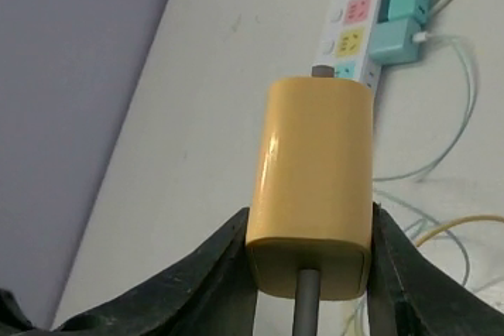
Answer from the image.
In this photo, the way the blue USB block near (391, 47) must go, left or right, to reach the yellow plug is left.
Compared with the blue USB block near (391, 47), the yellow plug is, in distance from the camera, closer.
The yellow plug is the target; the vertical direction the blue USB block near (391, 47) needs to travel in the image is down.
